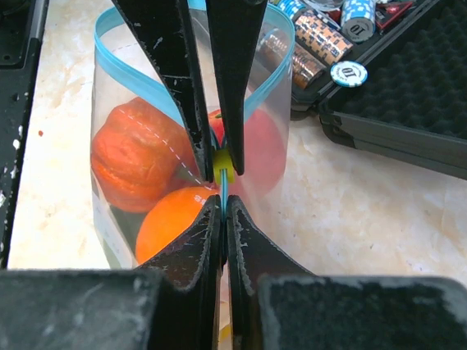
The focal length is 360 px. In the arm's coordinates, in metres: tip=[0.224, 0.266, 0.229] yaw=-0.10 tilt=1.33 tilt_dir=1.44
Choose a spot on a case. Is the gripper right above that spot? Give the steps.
Case: pixel (465, 106)
Where the gripper would land: (194, 276)
Gap right in the image ≈ 0.239 m
Gap up in the image ≈ 0.142 m
Image right, in the arm's axes = (cos(yaw), sin(yaw)) = (cos(-0.10), sin(-0.10)) = (0.995, -0.100)
Image up, in the arm's axes = (-sin(yaw), cos(yaw)) = (0.100, 0.995)
Move = gap right · image right + gap up · image up = 0.239 · (0.995, -0.100) + 0.142 · (0.100, 0.995) = (0.252, 0.117) m
Target = tip + move = (0.224, 0.266) + (0.252, 0.117) = (0.476, 0.383) m
Distance to move = √(0.252² + 0.117²) = 0.278 m
Lined up (within 0.02 m)? 0.278 ≥ 0.02, so no
